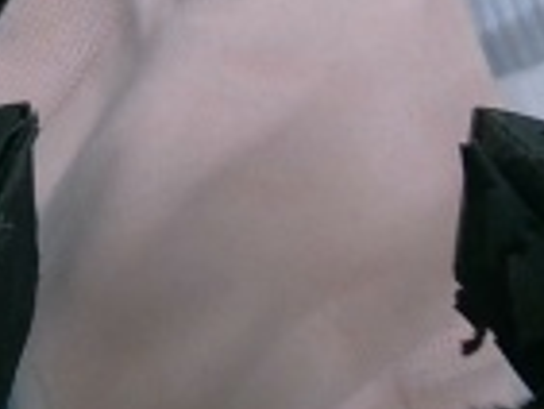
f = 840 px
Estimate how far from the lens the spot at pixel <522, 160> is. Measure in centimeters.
9.2
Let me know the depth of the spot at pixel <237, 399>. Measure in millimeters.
125
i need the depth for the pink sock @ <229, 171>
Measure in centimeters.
12.4
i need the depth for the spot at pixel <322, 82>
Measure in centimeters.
12.7
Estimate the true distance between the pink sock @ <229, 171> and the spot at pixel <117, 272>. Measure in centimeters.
2.2
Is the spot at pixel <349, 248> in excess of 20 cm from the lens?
no
